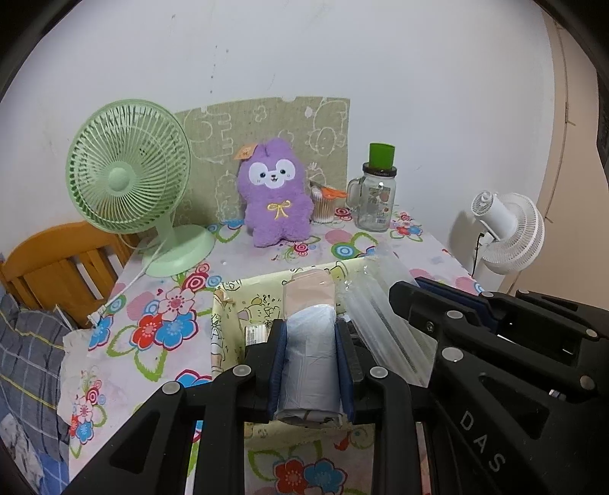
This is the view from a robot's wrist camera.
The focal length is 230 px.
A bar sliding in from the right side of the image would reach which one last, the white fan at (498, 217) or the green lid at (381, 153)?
the green lid
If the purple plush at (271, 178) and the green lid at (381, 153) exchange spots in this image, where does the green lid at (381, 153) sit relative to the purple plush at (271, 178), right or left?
left
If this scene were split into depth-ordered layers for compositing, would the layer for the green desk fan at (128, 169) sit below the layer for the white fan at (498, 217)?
no
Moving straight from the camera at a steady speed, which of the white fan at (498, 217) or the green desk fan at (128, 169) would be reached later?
the white fan
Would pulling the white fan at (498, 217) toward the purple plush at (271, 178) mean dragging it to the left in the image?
yes
